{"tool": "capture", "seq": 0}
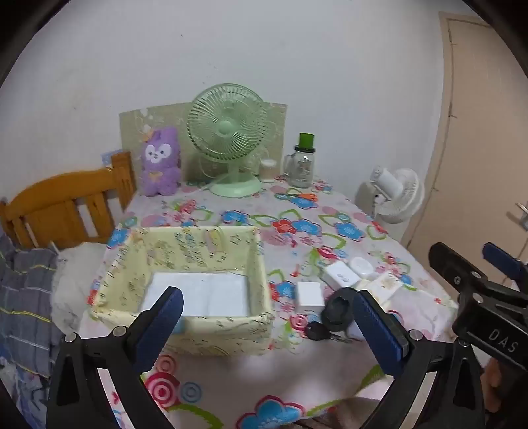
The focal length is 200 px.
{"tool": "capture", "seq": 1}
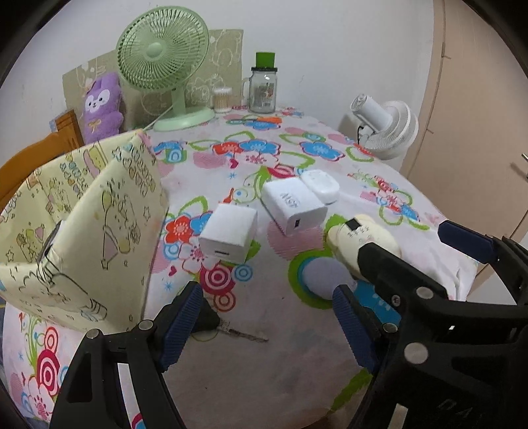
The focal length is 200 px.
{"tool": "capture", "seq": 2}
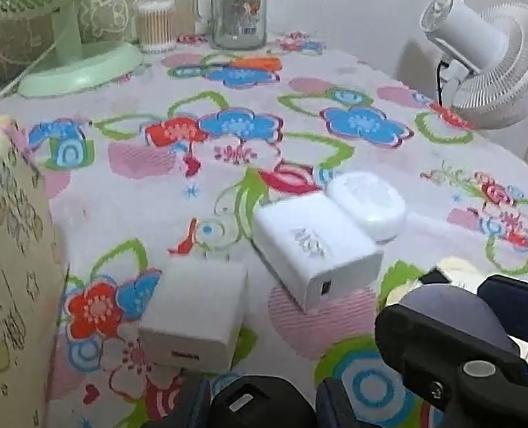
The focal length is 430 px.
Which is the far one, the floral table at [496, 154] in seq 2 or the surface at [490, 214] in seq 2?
floral table at [496, 154] in seq 2
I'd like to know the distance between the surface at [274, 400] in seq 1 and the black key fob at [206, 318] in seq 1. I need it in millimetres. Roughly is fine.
74
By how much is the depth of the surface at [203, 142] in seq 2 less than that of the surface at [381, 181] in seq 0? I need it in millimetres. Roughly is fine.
414
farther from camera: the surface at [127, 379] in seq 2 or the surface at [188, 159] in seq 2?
surface at [188, 159] in seq 2
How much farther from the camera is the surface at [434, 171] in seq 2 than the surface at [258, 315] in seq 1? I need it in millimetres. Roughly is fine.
176
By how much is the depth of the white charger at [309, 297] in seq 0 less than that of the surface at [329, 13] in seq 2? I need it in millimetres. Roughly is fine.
445
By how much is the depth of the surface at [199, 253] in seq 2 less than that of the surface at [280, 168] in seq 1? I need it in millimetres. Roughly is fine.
43
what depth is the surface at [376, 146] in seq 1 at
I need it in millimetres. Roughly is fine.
643
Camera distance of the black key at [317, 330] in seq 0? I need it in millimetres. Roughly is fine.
257
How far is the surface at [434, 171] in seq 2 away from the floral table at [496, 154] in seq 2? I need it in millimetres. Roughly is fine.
92
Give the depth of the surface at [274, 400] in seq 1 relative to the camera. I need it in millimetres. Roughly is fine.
96
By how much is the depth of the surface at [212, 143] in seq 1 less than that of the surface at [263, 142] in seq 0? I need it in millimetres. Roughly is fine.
157
